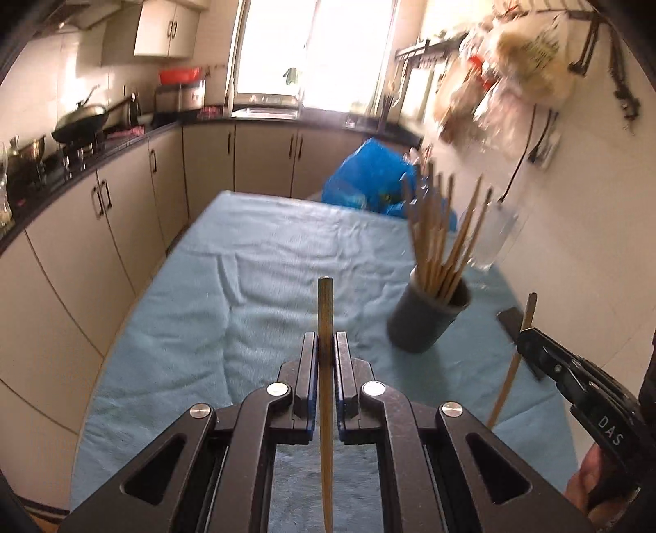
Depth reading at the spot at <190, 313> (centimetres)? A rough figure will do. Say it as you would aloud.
twenty-nine centimetres

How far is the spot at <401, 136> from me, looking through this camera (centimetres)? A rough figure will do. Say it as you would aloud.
one hundred thirty-three centimetres

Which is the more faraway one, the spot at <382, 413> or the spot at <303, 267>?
the spot at <303, 267>

